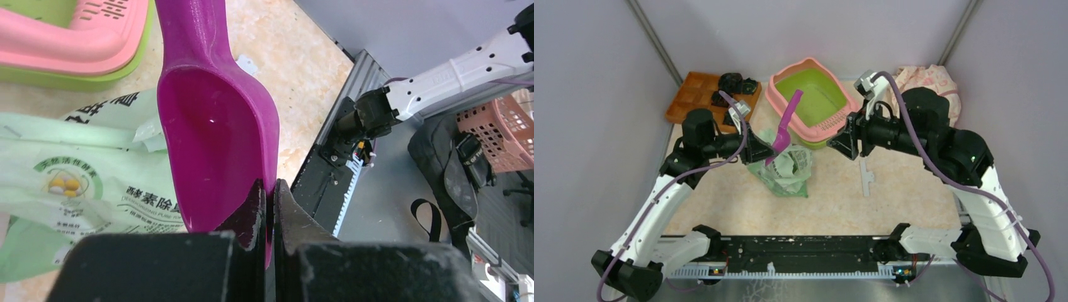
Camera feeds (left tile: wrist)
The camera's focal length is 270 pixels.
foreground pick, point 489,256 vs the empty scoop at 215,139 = empty scoop at 215,139
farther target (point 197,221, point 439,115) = point 439,115
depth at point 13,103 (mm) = 338
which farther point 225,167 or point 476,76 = point 476,76
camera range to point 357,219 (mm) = 577
